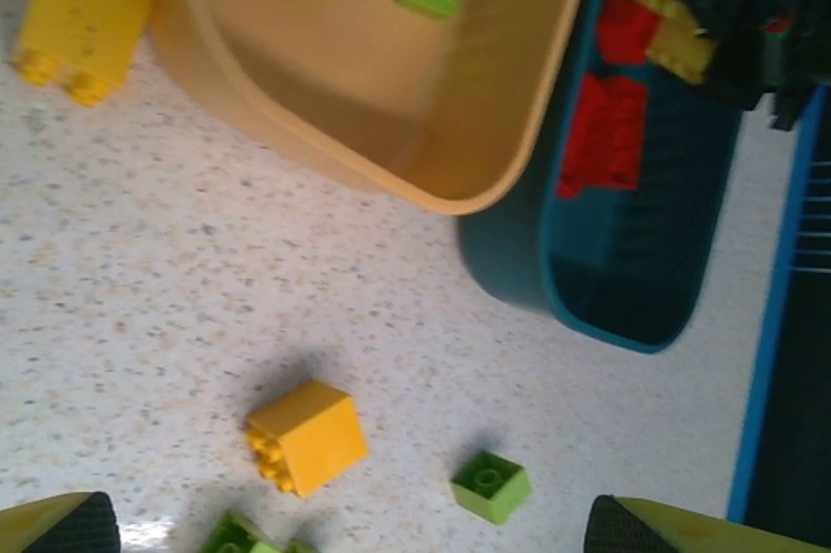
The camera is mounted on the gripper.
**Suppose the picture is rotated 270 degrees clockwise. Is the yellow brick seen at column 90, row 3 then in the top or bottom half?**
bottom

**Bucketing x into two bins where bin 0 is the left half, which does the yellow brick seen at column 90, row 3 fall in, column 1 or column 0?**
column 0

